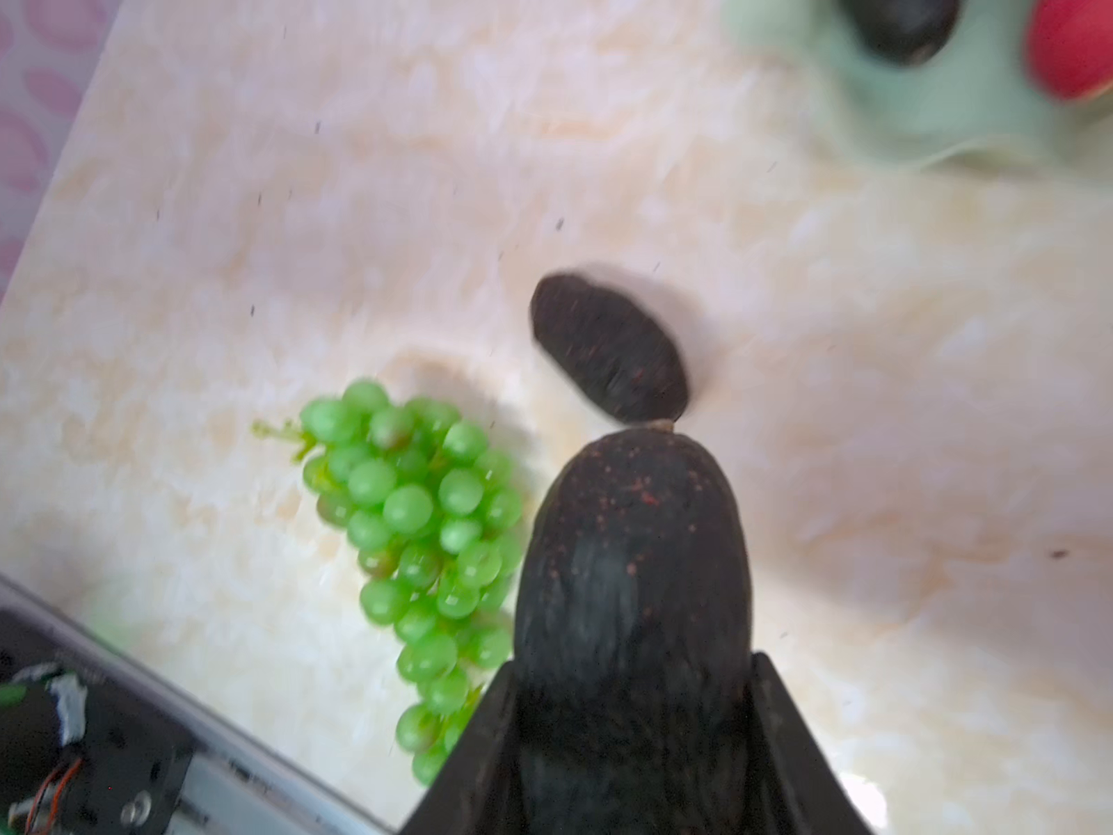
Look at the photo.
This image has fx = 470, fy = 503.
Q1. From the camera's view, is it untrue that the dark avocado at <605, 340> is not to the right of the small round red apple-like fruit at <1097, 44>?
A1. No.

Q2. If a banner gradually covered the image from the top down, which of the dark avocado or the small round red apple-like fruit at <1097, 44> would be hidden first?
A2. The small round red apple-like fruit.

Q3. After a left-right flip of the image, is the small round red apple-like fruit at <1097, 44> to the right or left of the dark avocado?
A3. Left.

